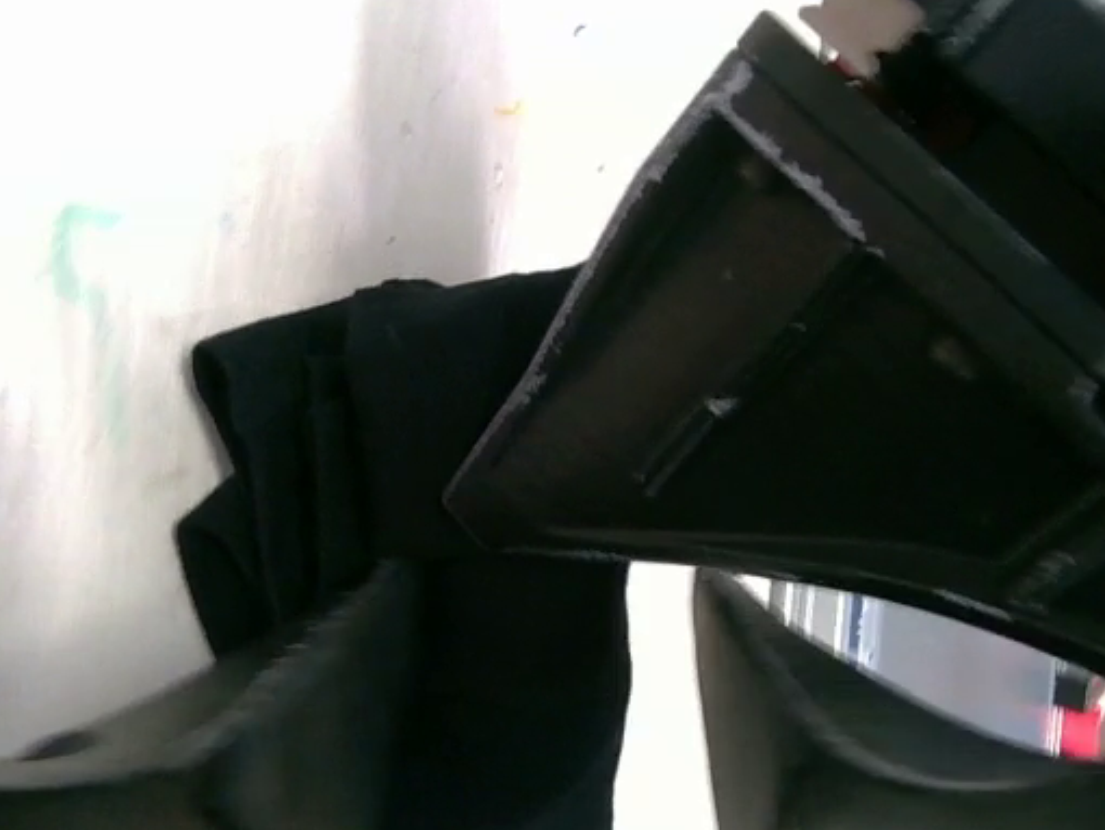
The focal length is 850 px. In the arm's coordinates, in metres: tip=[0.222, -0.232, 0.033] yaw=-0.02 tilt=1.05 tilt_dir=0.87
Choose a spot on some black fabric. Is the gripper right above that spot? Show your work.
Black fabric: pixel (347, 406)
Where the gripper would land: (548, 573)
Gap right in the image ≈ -0.029 m
Gap up in the image ≈ 0.029 m
Image right, in the arm's axes = (cos(yaw), sin(yaw)) = (cos(-0.02), sin(-0.02)) = (1.000, -0.020)
Image up, in the arm's axes = (-sin(yaw), cos(yaw)) = (0.020, 1.000)
Move = gap right × image right + gap up × image up = -0.029 × (1.000, -0.020) + 0.029 × (0.020, 1.000) = (-0.028, 0.030) m
New position = tip + move = (0.222, -0.232) + (-0.028, 0.030) = (0.194, -0.202) m
Length of the move = √((-0.028)² + 0.030²) = 0.041 m
Lined up (within 0.02 m)? 0.041 ≥ 0.02, so no
